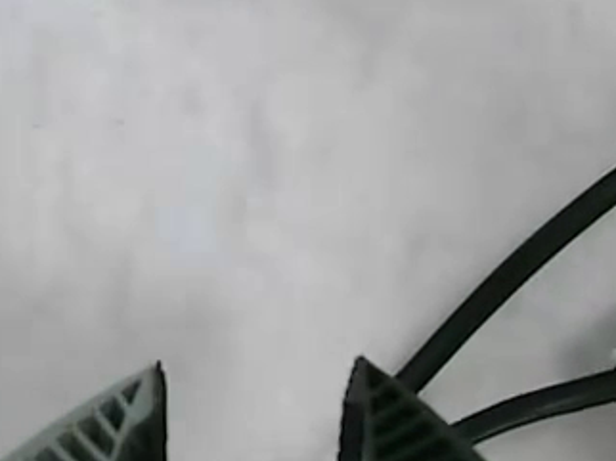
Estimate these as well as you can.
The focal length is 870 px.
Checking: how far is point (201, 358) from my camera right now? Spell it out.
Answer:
Fifteen centimetres
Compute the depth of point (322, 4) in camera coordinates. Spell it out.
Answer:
Fifteen centimetres
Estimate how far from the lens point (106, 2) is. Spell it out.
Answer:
Fifteen centimetres
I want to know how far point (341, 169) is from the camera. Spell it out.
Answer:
Fifteen centimetres
